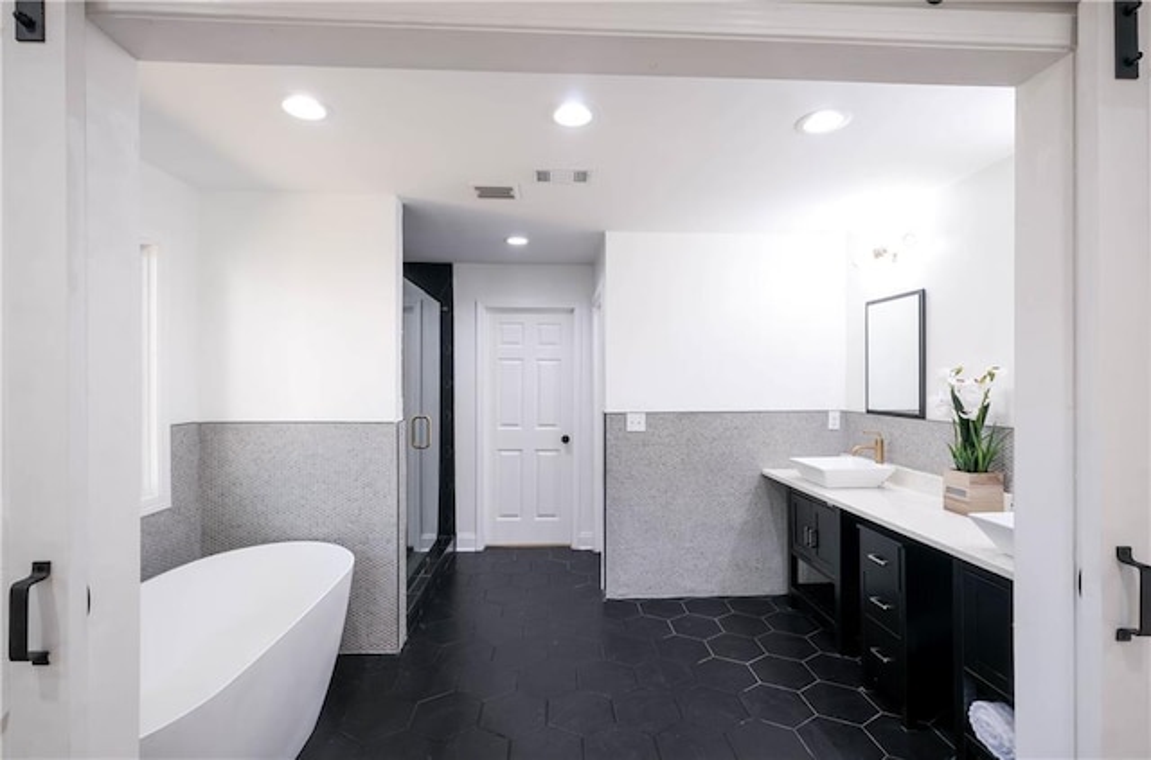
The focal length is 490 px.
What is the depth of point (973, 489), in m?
2.047
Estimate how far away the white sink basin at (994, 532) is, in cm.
156.5
